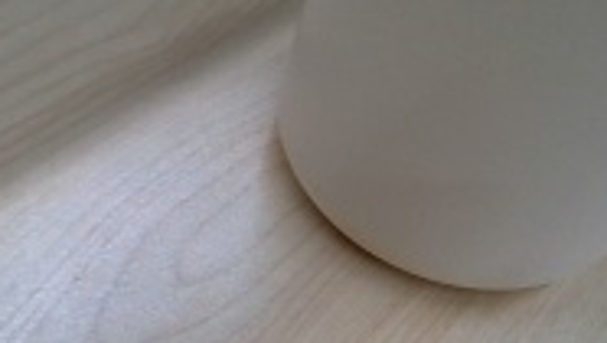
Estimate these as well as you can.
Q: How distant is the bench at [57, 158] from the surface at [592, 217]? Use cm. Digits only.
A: 11.0
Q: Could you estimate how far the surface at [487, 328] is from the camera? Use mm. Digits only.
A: 156
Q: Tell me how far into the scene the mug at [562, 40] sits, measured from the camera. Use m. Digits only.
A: 0.107
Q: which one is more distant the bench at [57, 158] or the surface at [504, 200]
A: bench at [57, 158]
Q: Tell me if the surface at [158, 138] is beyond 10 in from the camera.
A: no
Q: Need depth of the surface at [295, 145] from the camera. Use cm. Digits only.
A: 15.9
